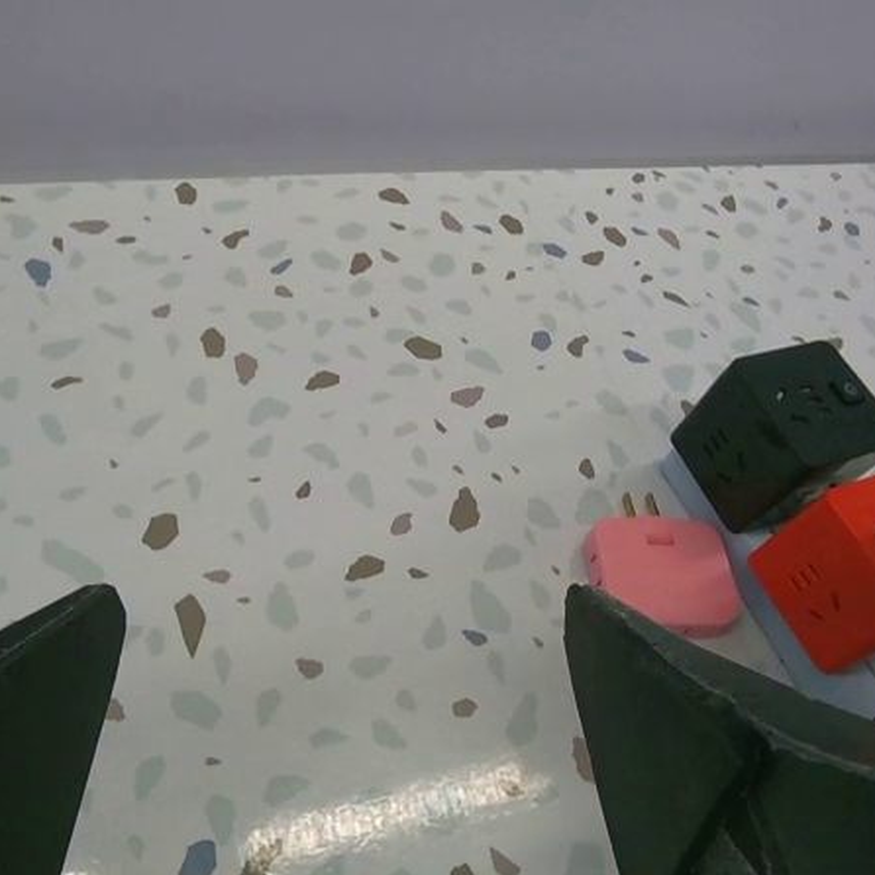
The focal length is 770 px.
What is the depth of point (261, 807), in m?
0.283
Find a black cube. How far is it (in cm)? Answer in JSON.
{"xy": [787, 426], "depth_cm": 31.5}
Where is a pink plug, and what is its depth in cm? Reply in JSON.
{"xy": [666, 567], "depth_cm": 34.9}
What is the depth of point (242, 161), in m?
0.485
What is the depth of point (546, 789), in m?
0.304
